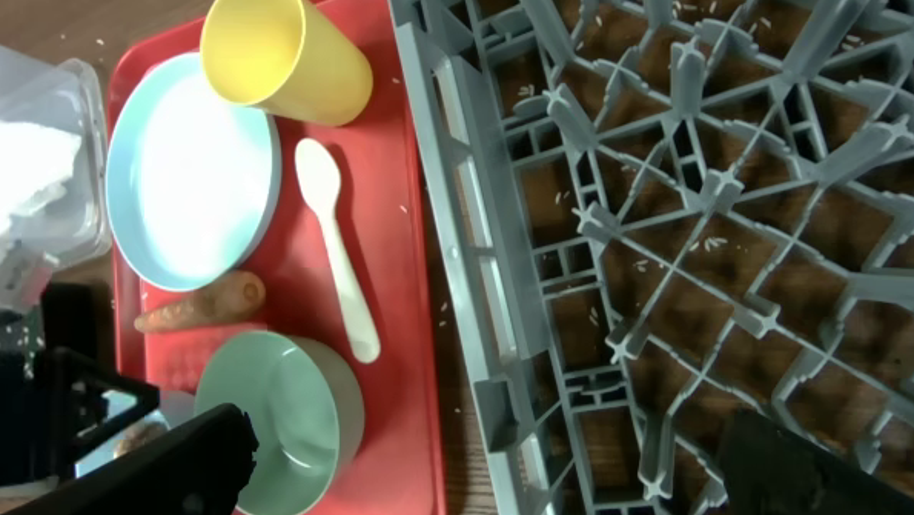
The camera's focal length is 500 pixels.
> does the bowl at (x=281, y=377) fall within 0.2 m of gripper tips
no
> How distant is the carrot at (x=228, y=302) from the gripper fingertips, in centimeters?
30.5 cm
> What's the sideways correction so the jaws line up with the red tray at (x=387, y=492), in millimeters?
left: 64 mm
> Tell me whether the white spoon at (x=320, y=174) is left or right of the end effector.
left
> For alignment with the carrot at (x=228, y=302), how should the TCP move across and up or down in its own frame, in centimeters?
left: 17.9 cm, down: 10.6 cm
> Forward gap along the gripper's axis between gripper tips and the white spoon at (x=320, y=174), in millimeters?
263 mm
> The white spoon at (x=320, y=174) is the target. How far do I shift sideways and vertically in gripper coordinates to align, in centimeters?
left: 11.5 cm, down: 2.6 cm
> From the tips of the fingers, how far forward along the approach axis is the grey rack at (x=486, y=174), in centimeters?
17.3 cm
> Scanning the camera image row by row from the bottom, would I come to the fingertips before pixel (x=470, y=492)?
no
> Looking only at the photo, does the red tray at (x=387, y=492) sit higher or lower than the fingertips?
lower
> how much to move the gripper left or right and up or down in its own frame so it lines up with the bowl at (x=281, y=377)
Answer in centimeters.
left: 14.3 cm, down: 15.7 cm
